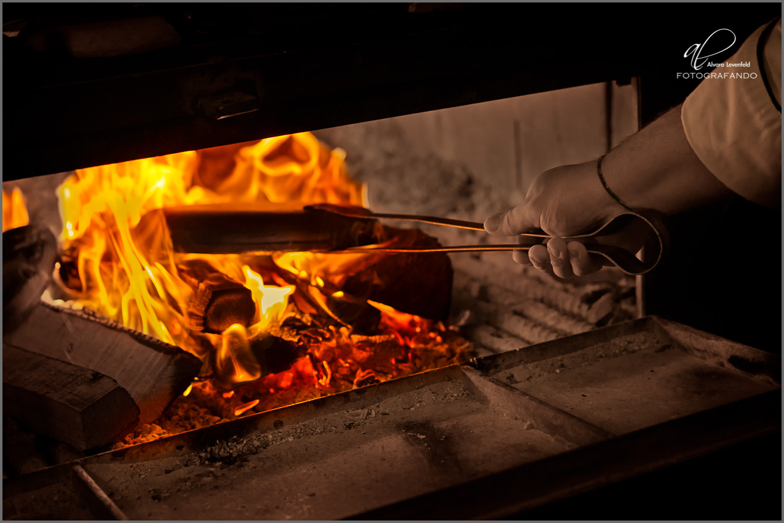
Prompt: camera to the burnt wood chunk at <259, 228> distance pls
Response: 114 cm.

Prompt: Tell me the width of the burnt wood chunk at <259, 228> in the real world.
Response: 6 cm.

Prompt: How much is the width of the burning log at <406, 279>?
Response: 13 cm.

